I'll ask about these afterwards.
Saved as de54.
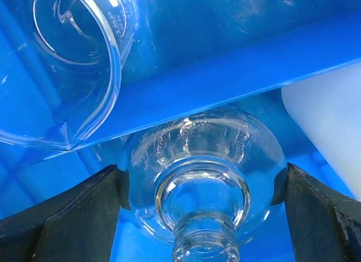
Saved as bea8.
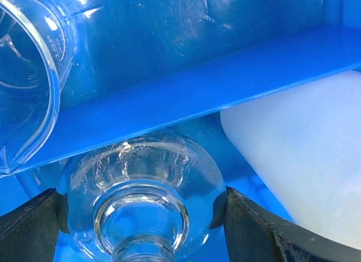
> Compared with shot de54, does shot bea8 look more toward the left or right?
Right.
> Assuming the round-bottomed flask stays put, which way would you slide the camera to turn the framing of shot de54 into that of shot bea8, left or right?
Right.
